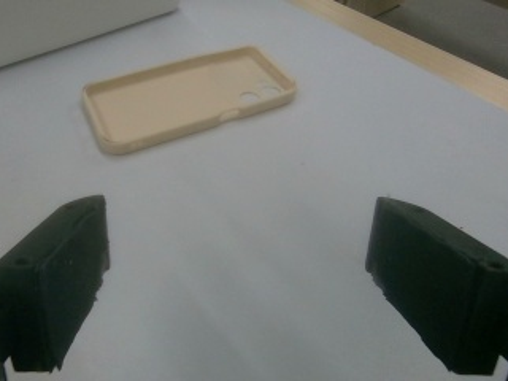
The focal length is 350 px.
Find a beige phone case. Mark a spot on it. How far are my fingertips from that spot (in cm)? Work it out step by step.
Where the fingertips would meet: pixel (234, 210), depth ≈ 11.2 cm
Beige phone case: pixel (150, 107), depth ≈ 27.9 cm
Forward = object depth - fingertip depth = 27.9 - 11.2 = 16.7 cm
Right of the fingertips ≈ -5.5 cm
Down from the fingertips ≈ -7.4 cm
Straight-line distance = sqrt(forward^2 + right^2 + down^2) = sqrt(16.7^2 + (-5.5)^2 + (-7.4)^2) = 19.1 cm
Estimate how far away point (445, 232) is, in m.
0.075
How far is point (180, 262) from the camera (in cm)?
19.7
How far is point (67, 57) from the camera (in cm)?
32.0
